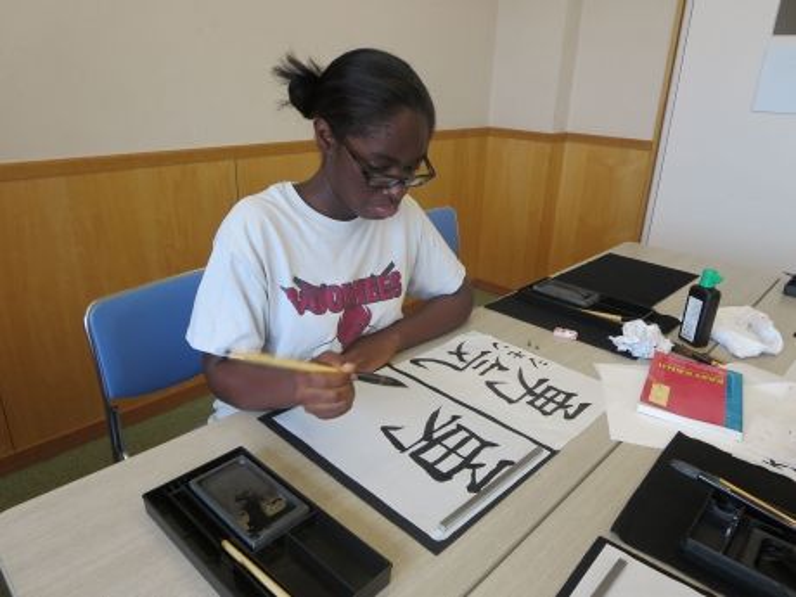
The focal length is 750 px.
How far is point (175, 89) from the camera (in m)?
1.750
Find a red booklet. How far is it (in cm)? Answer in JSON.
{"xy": [694, 395], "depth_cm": 106.1}
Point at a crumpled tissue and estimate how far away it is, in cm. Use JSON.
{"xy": [746, 331], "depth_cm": 126.6}
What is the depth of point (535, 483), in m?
0.881
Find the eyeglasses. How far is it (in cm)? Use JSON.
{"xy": [386, 179], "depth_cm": 99.8}
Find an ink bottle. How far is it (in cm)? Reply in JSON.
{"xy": [701, 308], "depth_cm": 120.1}
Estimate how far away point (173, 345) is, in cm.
120.0
